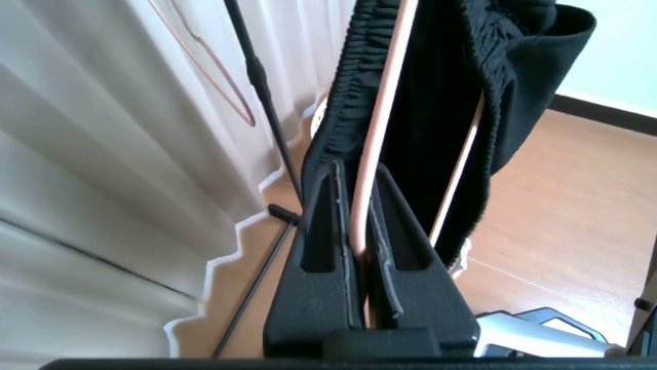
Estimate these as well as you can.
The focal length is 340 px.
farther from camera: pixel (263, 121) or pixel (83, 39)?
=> pixel (263, 121)
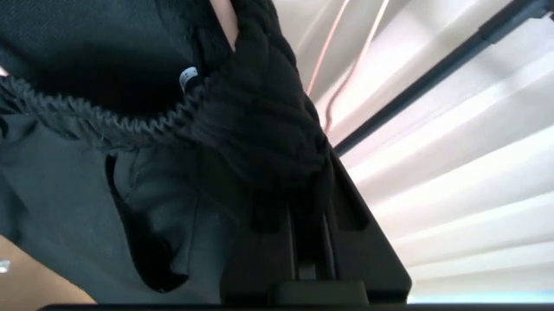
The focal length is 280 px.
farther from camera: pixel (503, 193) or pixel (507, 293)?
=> pixel (507, 293)
